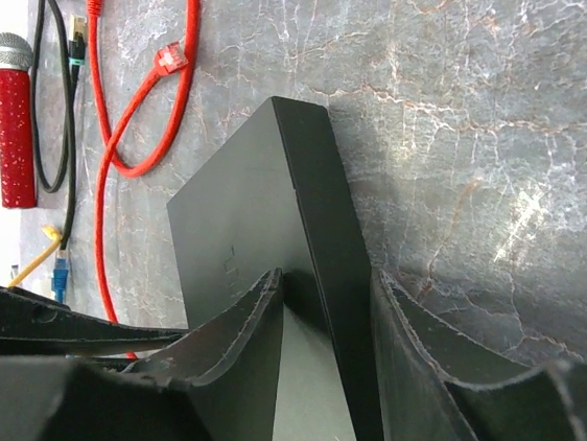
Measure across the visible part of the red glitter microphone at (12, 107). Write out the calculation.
Physical size ≈ 22.5 cm
Endpoints: (10, 33), (16, 207)
Size in the image = √((16 - 10)² + (207 - 33)²) = 174 px
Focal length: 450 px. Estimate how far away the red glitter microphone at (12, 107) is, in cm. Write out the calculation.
Depth = focal length × physical size / size in the image = 450 × 22.5 / 174 = 58.2 cm
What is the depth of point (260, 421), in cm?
9.2
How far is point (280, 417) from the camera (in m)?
0.154
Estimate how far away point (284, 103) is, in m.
0.157
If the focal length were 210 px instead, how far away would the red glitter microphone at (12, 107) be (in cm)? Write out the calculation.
Depth = focal length × physical size / size in the image = 210 × 22.5 / 174 = 27.2 cm
